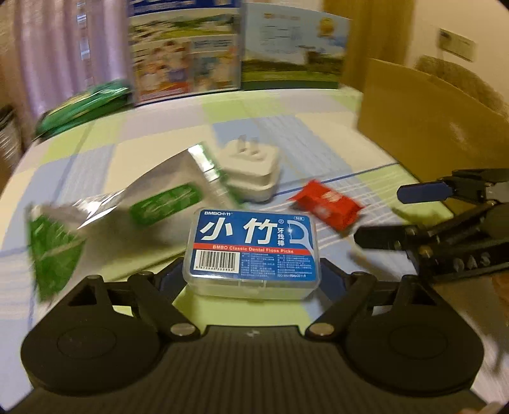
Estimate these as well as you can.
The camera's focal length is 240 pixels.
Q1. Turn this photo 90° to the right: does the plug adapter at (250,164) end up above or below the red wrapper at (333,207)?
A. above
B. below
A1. A

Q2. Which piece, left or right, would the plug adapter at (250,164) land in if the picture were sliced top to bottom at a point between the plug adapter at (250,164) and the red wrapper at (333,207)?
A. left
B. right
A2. A

